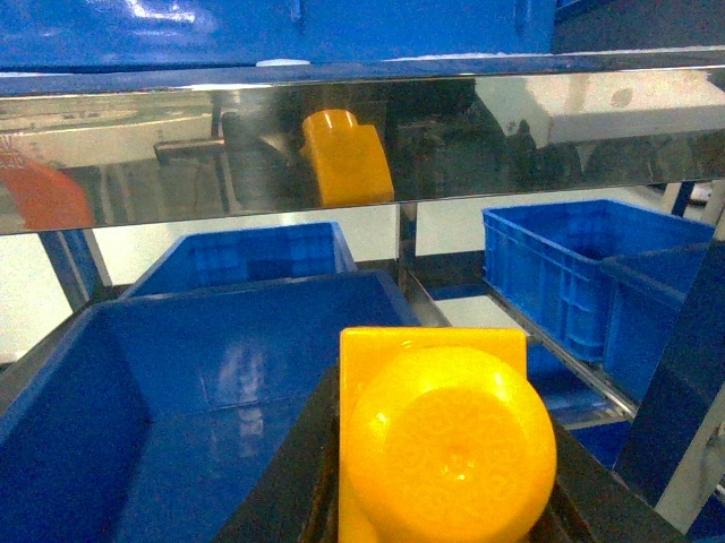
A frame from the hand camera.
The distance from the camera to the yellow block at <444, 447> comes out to 6.3 cm.
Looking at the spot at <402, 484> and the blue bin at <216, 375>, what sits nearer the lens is the spot at <402, 484>.
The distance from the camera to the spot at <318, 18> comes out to 19.7 cm.
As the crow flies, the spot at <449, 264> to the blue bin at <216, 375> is 60.2 cm.
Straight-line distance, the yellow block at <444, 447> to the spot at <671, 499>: 30.3 cm.
